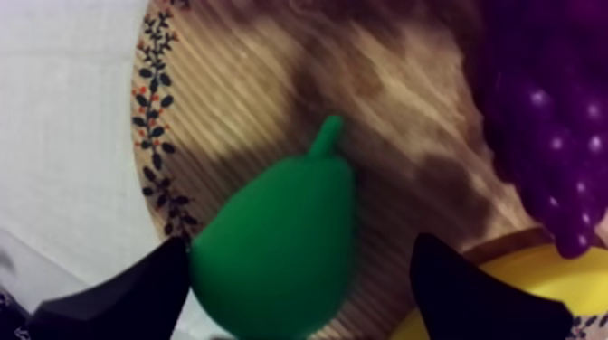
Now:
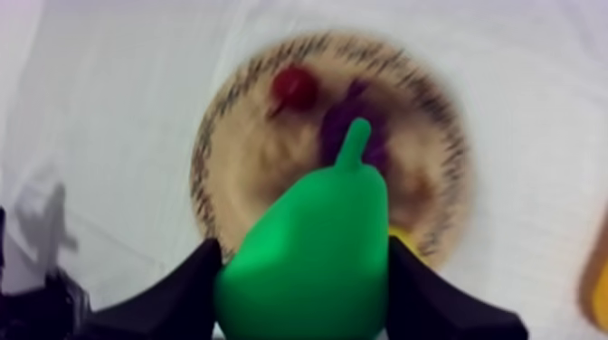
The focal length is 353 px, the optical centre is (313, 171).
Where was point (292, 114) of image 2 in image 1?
out of view
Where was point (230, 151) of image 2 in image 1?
[217, 86]
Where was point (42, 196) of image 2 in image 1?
out of view
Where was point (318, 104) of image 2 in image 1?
out of view
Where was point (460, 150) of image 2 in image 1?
out of view
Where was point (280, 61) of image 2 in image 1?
out of view
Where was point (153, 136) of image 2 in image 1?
[59, 76]
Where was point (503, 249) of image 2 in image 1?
out of view
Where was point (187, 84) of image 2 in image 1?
out of view
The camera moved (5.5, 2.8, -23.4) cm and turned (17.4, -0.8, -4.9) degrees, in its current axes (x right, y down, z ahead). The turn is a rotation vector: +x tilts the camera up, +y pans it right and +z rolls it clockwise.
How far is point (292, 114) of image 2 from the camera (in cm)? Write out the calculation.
In image 1: out of view, so can't triangulate
Depth ≈ 37.2 cm
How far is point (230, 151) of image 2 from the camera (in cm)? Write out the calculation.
In image 1: (217, 86)
Lens distortion: small
Without the rotation = (217, 86) rotated by (-17.4, 0.8, 4.9) degrees = (228, 187)
Disparity in y = 187 - 151 = 36 px
Pixels from centre = 187 - 171 = 16 px
Depth = (focal length * move down - pixels from centre * move ahead) / disparity = (353 * 2.8 - 16 * (-23.4)) / 36 = (988.4 - (-374.4)) / 36 = 1362.8 / 36 = 37.9 cm
